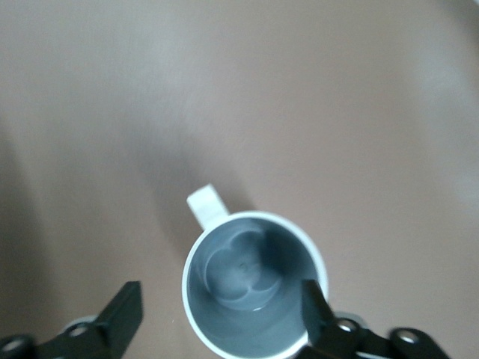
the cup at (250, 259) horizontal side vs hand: right
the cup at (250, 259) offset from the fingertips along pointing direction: 9.2 cm
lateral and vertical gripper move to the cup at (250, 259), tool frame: right: 2.0 cm and down: 2.2 cm
